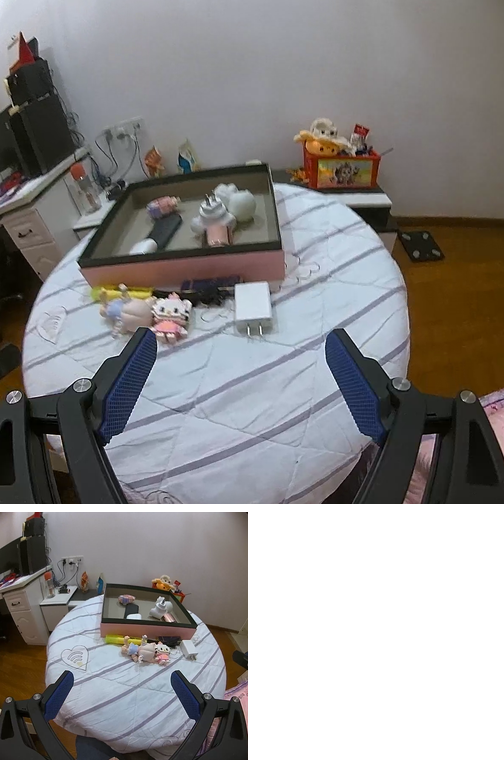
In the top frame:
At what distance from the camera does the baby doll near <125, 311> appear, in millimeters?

Its depth is about 280 millimeters.

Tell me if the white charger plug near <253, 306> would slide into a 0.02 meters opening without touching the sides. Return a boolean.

false

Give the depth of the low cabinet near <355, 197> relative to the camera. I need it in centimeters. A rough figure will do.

Close to 102 centimeters.

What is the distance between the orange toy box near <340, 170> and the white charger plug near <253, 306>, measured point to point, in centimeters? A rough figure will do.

They're about 97 centimeters apart.

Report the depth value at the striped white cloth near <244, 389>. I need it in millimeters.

It's roughly 227 millimeters from the lens.

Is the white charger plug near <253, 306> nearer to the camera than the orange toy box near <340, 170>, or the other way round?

I'd say the white charger plug.

